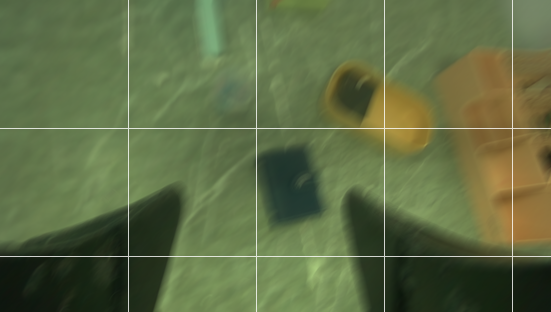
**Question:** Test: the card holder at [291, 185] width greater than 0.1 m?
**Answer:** No.

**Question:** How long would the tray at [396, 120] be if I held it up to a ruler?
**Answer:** Probably 0.192 m.

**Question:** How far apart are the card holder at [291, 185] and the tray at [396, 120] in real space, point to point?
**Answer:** They're about 0.240 m apart.

